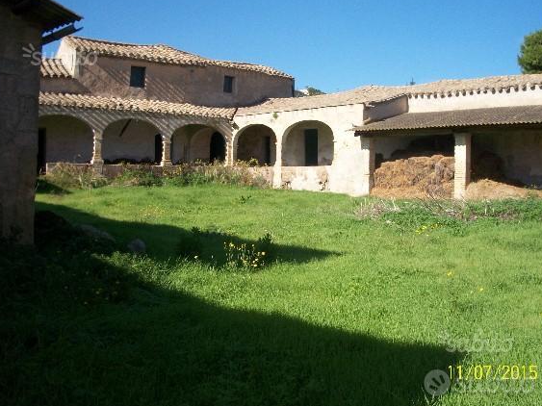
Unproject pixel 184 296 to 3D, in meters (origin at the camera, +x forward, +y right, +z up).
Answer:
(6.35, -1.04, -1.13)

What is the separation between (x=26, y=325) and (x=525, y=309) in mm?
5208

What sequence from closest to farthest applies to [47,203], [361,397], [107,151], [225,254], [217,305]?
[361,397]
[217,305]
[225,254]
[47,203]
[107,151]

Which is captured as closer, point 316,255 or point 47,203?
point 316,255

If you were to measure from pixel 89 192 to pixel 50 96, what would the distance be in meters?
5.32

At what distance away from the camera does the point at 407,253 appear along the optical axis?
9270 millimetres

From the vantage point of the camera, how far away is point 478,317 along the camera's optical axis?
573 cm

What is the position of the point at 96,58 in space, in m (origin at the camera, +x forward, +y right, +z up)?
(22.64, -7.51, 6.25)

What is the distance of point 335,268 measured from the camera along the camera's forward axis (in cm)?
791

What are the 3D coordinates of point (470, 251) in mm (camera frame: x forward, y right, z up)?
(9400, 3543, -864)

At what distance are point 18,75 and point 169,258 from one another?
3361mm

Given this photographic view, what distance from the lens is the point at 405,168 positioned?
1950 centimetres

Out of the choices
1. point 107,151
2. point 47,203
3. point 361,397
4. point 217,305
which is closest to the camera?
point 361,397

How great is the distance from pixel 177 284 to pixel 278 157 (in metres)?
16.7

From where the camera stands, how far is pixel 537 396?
12.5 ft

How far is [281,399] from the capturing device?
3.69 metres

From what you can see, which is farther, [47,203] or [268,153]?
[268,153]

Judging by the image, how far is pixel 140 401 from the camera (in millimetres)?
3553

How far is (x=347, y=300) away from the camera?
6.35m

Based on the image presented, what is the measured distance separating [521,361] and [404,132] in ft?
49.1

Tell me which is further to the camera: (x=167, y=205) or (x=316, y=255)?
(x=167, y=205)

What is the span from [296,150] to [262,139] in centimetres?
262

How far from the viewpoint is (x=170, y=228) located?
11.8 metres
